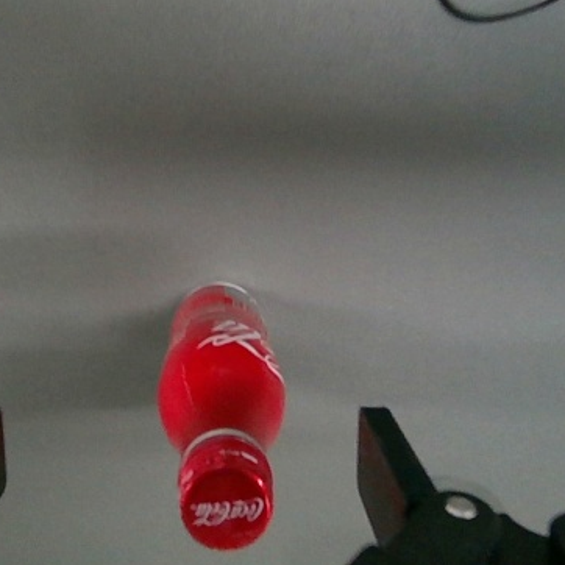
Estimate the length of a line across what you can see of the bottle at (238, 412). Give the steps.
True size ≈ 4.5 cm
Opposite edges: (164, 428), (285, 403)
Apparent size = √((285 - 164)² + (428 - 403)²) = 124 px
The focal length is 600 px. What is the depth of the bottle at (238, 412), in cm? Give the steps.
Depth = focal length · true size / apparent size = 600 · 4.5 / 124 = 21.8 cm
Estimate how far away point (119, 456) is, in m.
0.352
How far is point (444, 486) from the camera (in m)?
0.358
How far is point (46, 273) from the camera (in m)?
0.342
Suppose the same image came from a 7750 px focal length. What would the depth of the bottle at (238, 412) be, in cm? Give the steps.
Depth = focal length · true size / apparent size = 7750 · 4.5 / 124 = 281.2 cm
